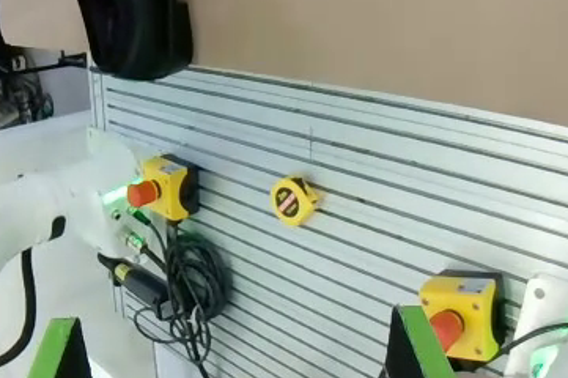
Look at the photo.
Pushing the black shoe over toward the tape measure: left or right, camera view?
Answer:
Right.
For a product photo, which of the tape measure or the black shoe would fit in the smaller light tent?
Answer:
The tape measure.
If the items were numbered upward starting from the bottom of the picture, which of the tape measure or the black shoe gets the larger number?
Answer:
The black shoe.
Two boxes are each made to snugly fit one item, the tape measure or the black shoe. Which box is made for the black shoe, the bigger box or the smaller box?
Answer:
The bigger box.
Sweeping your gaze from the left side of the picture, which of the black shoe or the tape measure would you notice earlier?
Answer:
The black shoe.
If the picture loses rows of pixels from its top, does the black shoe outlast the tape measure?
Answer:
No.
